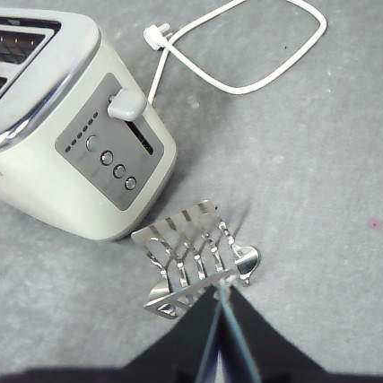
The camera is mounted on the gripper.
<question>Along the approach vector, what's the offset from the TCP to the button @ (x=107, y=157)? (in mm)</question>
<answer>about 242 mm</answer>
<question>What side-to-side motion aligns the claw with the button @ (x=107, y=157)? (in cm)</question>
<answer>left by 10.8 cm</answer>
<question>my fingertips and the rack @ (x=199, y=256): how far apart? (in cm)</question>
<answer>about 27.4 cm</answer>
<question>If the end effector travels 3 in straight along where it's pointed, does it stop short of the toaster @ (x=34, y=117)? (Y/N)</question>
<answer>Y</answer>
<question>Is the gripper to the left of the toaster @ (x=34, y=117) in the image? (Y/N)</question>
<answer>N</answer>
